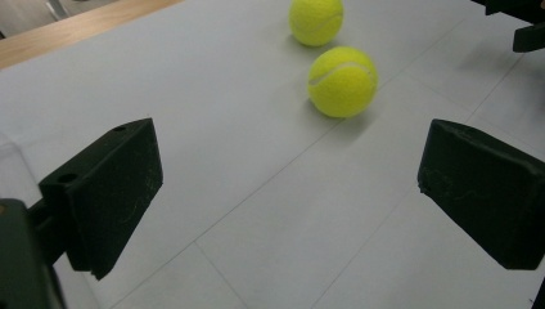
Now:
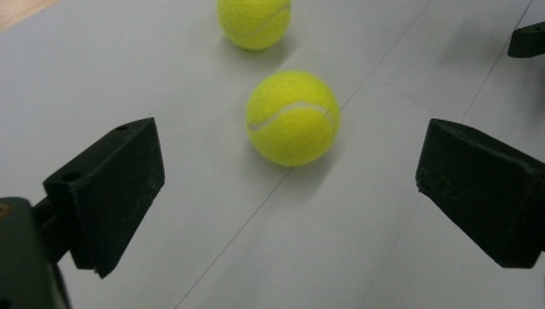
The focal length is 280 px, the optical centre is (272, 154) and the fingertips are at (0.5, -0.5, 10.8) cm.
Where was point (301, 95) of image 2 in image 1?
[352, 58]
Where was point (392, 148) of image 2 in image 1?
[416, 121]
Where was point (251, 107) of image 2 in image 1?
[313, 68]
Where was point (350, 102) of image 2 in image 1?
[384, 88]
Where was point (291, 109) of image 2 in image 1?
[344, 67]
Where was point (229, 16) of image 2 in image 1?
[299, 16]
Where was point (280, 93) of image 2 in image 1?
[337, 56]
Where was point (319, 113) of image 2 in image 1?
[364, 72]
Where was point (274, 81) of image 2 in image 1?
[332, 51]
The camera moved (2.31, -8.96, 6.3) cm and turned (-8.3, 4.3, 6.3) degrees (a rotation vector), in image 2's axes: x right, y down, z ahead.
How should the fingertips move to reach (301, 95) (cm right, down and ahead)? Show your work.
Match in image 1: (352, 58)
Lens distortion: small
With the camera's turn undone = (352, 58) rotated by (8.3, -4.3, -6.3) degrees = (320, 5)
Parallax in y = 5 - 95 = -90 px
Pixels from centre = 5 - 154 = -149 px
Depth = (focal length × move down - pixels from centre × move ahead) / parallax = (280 × (-8.96) - (-149) × 6.3) / (-90) = (-2508.8 - (-938.7)) / (-90) = -1570.1 / (-90) = 17.4 cm
Right of the camera = (x - centre x) × depth / focal length = (301 - 272) × 17.4 / 280 = 1.8 cm
Down from the camera = (y - centre y) × depth / focal length = (95 - 154) × 17.4 / 280 = -3.7 cm
From the fingertips = (right, down, depth) - fingertips = (1.8, -3.7, 17.4) - (0.5, -0.5, 10.8) = (1.3, -3.2, 6.6) cm
Between the fingers? no
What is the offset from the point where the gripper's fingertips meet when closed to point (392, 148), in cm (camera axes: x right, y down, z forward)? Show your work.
Match in image 1: (416, 121)
Lens distortion: small
With the camera's turn undone = (416, 121) rotated by (8.3, -4.3, -6.3) degrees = (388, 66)
Parallax in y = 66 - 148 = -82 px
Pixels from centre = 66 - 154 = -88 px
Depth = (focal length × move down - pixels from centre × move ahead) / parallax = (280 × (-8.96) - (-88) × 6.3) / (-82) = (-2508.8 - (-554.4)) / (-82) = -1954.4 / (-82) = 23.8 cm
Right of the camera = (x - centre x) × depth / focal length = (392 - 272) × 23.8 / 280 = 10.2 cm
Down from the camera = (y - centre y) × depth / focal length = (148 - 154) × 23.8 / 280 = -0.5 cm
From the fingertips = (right, down, depth) - fingertips = (10.2, -0.5, 23.8) - (0.5, -0.5, 10.8) = (9.7, 0.0, 13.0) cm
Between the fingers? no
